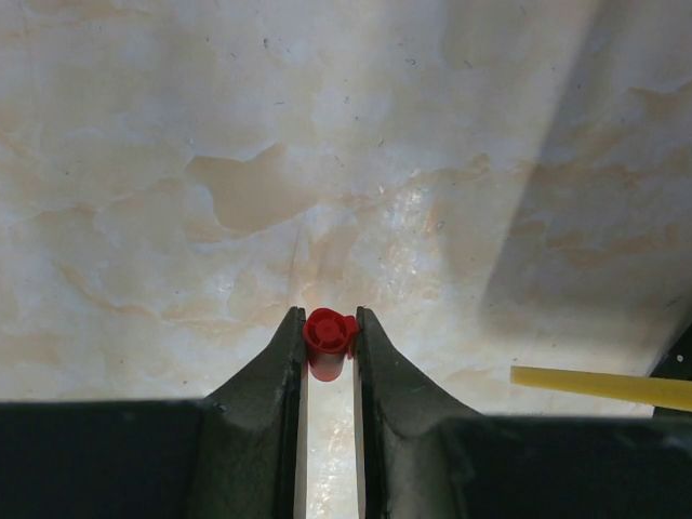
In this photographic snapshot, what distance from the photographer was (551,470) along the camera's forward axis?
40 millimetres

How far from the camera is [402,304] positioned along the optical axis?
18.4cm

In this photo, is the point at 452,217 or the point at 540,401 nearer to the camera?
the point at 452,217

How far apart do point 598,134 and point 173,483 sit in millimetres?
177

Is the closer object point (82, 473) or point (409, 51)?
point (82, 473)

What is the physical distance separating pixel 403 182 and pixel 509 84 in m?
0.05

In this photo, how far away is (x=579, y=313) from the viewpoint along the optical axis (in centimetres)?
20.1

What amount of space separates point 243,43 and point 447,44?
0.06 meters

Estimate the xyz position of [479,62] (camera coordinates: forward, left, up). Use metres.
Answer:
(0.149, -0.042, 0.063)

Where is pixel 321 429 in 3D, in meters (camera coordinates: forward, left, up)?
(0.204, 0.011, -0.075)

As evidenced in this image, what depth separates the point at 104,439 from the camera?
1.64 inches

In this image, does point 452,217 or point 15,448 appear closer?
point 15,448

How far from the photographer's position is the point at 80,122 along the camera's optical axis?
136 millimetres

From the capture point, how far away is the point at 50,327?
16.1 centimetres

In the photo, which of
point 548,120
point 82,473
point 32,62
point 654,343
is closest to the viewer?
point 82,473

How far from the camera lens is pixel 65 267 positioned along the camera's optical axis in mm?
153

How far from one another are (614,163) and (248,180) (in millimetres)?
133

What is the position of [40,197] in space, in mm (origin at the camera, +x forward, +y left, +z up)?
(142, 96, 20)

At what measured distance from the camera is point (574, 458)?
4.1 cm

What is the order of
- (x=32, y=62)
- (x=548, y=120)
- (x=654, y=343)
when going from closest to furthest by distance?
(x=32, y=62) < (x=548, y=120) < (x=654, y=343)

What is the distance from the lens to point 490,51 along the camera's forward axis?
0.15 metres

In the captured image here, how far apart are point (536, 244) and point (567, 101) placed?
53 millimetres
